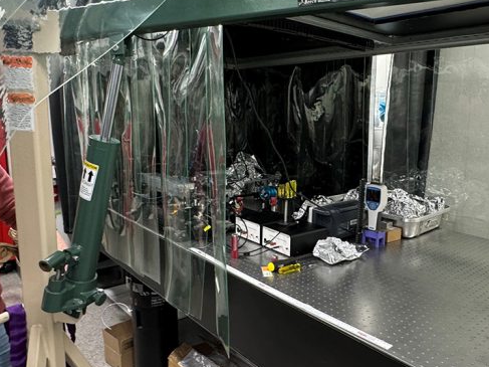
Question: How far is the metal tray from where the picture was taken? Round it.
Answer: about 7 feet

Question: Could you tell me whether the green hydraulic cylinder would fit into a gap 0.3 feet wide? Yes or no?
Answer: yes

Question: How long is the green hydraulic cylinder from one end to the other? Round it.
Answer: about 2 feet

